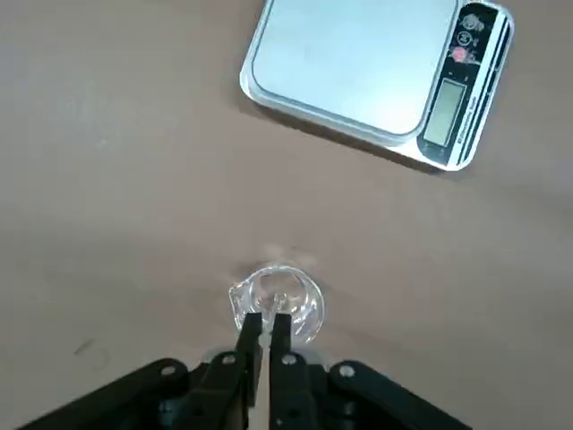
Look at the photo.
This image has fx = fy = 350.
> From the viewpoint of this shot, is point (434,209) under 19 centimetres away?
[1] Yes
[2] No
2
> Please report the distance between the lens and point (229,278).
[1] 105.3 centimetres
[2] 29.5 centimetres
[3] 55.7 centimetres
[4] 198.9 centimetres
2
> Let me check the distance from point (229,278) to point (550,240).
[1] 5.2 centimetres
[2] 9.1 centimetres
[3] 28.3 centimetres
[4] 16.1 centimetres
3
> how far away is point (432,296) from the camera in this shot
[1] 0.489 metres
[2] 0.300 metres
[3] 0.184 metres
2
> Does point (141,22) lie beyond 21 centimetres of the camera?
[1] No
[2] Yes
2
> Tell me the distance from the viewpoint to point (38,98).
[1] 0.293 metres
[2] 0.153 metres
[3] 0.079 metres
1
